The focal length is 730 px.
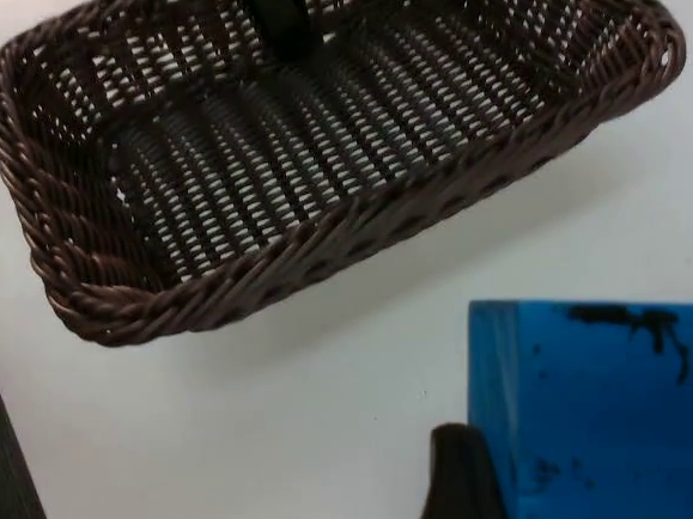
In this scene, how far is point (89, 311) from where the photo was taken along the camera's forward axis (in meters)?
0.350

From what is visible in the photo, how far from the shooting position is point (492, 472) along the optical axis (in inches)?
3.86

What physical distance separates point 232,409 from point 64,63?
251mm

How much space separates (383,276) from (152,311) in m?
0.192

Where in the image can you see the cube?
(612,426)

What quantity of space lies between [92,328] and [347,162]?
0.219 m

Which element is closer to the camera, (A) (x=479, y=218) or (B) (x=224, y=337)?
(B) (x=224, y=337)

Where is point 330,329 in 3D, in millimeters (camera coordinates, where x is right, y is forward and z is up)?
(-10, 479, -46)

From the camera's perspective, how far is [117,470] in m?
0.430

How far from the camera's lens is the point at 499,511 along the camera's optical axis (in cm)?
8.8

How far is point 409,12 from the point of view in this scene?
582mm

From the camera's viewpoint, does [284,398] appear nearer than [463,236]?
Yes

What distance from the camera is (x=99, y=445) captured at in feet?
1.439

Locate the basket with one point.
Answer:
(334, 139)

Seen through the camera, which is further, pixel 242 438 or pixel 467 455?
pixel 242 438

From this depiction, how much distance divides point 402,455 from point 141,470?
0.154 m

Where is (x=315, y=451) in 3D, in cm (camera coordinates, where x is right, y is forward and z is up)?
(-1.9, 43.6, -11.6)

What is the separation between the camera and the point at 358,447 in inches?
17.22

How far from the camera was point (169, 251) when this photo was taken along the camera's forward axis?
0.473 m
